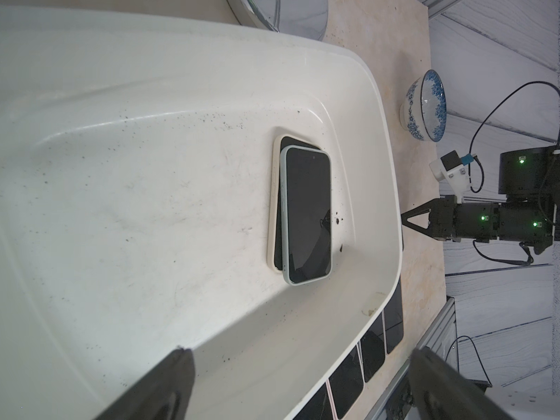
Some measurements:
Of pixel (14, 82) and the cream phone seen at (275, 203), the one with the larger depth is the cream phone seen at (275, 203).
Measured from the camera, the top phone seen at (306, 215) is 27.7 cm away.
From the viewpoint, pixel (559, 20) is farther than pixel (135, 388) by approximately 37.6 cm.
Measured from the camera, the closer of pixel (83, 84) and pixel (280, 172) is pixel (83, 84).
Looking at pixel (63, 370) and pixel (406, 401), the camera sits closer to pixel (63, 370).
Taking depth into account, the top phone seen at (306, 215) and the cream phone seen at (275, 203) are 4.0 cm apart.
